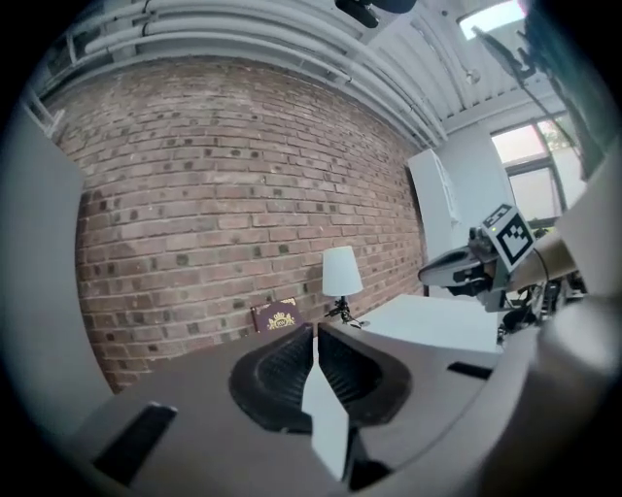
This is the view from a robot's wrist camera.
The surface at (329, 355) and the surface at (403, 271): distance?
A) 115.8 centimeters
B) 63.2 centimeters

A

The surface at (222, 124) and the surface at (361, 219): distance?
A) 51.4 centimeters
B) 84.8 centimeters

B

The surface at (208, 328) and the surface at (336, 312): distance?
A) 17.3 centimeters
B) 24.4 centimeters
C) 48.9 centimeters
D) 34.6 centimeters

C

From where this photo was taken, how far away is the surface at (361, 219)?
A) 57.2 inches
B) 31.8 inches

B

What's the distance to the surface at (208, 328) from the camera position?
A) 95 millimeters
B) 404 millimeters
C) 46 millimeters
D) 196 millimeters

B

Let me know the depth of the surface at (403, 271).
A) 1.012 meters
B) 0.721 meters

A

